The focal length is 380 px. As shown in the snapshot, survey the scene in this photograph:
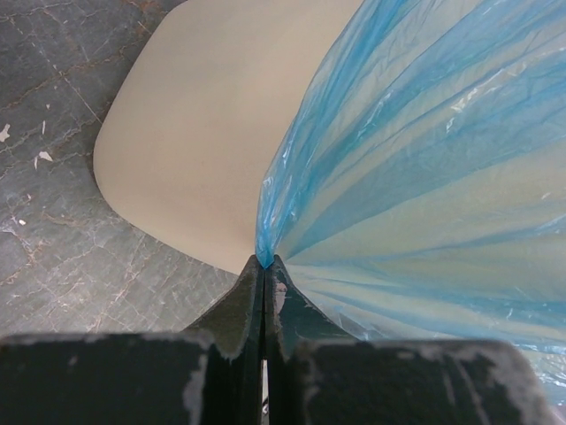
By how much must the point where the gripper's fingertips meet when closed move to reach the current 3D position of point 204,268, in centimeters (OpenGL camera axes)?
(-6.3, -3.1, -19.0)

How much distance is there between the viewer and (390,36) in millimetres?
158

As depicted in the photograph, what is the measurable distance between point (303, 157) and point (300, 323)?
0.283 ft

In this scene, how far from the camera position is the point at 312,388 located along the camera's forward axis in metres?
0.03

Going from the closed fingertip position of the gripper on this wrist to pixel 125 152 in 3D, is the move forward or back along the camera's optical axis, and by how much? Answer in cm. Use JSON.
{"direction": "forward", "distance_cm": 8.0}

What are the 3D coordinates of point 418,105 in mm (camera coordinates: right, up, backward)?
(56, 44, -158)

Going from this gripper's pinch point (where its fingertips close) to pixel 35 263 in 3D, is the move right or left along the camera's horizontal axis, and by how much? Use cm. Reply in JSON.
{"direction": "left", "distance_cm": 14.6}

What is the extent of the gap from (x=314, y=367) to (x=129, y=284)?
0.28m

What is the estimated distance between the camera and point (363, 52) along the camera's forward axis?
15.9cm

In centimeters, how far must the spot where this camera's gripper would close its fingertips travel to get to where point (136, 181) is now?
11.8

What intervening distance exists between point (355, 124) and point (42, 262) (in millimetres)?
206

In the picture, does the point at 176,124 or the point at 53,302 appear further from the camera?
the point at 53,302

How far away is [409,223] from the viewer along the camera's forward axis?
15.8cm

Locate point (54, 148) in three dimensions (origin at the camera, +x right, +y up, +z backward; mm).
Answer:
(-142, 40, -231)

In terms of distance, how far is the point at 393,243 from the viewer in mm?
158

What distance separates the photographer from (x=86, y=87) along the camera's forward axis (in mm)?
243

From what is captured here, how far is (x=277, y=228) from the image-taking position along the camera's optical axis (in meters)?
0.14

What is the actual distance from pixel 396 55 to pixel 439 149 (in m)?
0.04

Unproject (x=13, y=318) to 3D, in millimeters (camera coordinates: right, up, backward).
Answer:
(-163, -64, -223)

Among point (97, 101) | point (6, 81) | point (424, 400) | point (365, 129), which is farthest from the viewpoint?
point (97, 101)

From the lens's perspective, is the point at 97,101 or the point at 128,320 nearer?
the point at 97,101

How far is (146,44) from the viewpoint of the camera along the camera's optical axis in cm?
25.9

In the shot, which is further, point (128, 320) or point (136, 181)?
point (128, 320)

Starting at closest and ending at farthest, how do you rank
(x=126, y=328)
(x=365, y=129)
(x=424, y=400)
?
(x=424, y=400) < (x=365, y=129) < (x=126, y=328)

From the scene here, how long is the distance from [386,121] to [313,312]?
0.323ft

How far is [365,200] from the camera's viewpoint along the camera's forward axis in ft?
0.52

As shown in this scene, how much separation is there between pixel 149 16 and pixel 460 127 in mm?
231
